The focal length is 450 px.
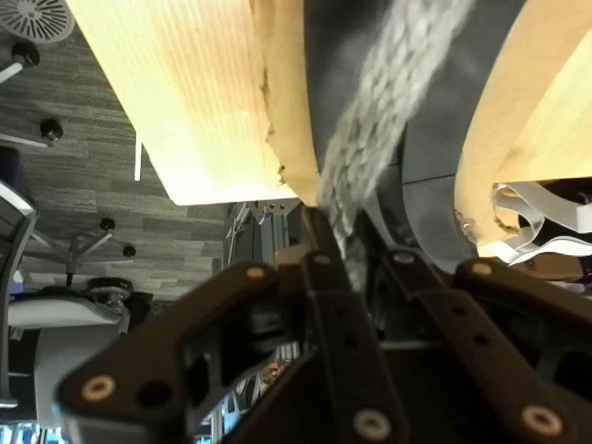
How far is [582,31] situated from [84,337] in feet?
8.893

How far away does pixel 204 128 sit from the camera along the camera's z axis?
298 mm

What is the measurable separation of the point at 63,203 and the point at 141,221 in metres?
0.402

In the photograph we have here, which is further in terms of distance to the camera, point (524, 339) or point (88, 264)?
point (88, 264)

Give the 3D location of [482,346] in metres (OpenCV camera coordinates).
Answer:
(0.035, 0.024, 0.088)

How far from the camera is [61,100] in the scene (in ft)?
5.081

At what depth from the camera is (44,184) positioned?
203.0 centimetres

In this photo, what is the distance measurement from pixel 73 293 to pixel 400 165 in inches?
95.47

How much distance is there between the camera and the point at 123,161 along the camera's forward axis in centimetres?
191.0

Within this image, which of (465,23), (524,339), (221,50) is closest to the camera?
(524,339)

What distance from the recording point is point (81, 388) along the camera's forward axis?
3.01 inches

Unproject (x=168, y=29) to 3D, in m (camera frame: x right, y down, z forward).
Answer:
(-0.064, -0.097, 0.224)

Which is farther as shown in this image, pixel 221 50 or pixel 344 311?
pixel 221 50

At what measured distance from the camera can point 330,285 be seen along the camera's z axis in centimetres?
11.3

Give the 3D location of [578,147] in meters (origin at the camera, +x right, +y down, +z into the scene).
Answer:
(0.209, -0.056, 0.354)

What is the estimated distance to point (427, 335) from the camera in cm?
9.9

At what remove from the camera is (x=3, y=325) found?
3.994 ft

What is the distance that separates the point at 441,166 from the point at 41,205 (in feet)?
7.889

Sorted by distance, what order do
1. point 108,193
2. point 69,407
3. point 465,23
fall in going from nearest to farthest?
point 69,407, point 465,23, point 108,193

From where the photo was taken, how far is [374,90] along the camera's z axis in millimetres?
141

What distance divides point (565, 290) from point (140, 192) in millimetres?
2203

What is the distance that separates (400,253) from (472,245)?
0.220 metres

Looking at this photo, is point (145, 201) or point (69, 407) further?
point (145, 201)
